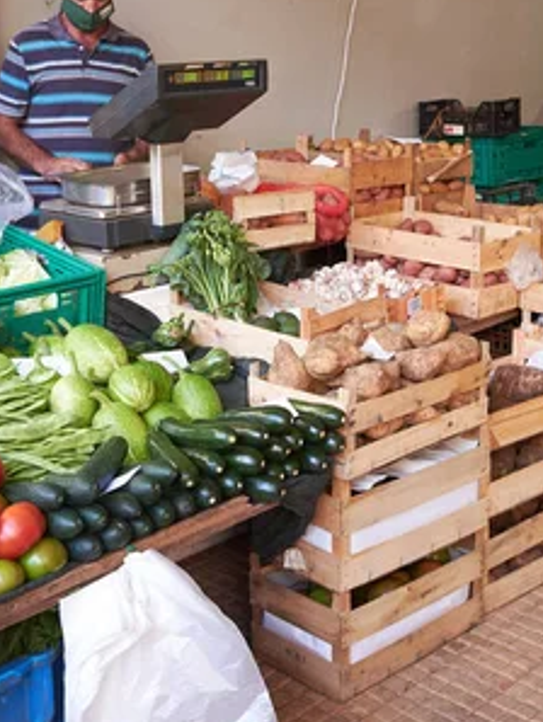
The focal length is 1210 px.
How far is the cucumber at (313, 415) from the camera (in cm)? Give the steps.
Edge pixels: (289, 407), (344, 416)
Actual span ≈ 13.5 cm
Span in the image = sqrt((344 - 289)^2 + (416 - 407)^2) = 56 px
Depth = focal length * actual span / span in the image = 1210 * 13.5 / 56 = 291.7 cm
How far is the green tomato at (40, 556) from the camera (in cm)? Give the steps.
Edge pixels: (22, 569), (65, 547)
Actual span ≈ 9.4 cm
Span in the image = sqrt((65 - 22)^2 + (569 - 547)^2) = 48 px
Depth = focal length * actual span / span in the image = 1210 * 9.4 / 48 = 237.0 cm
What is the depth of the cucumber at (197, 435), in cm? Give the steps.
Edge pixels: (158, 430), (237, 439)
Actual span ≈ 18.1 cm
Span in the image = sqrt((237 - 158)^2 + (439 - 430)^2) = 80 px
Depth = focal length * actual span / span in the image = 1210 * 18.1 / 80 = 273.8 cm
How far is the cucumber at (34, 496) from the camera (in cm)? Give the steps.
Edge pixels: (6, 485), (64, 502)
Actual span ≈ 12.3 cm
Span in the image = sqrt((64 - 6)^2 + (502 - 485)^2) = 60 px
Depth = focal length * actual span / span in the image = 1210 * 12.3 / 60 = 248.1 cm
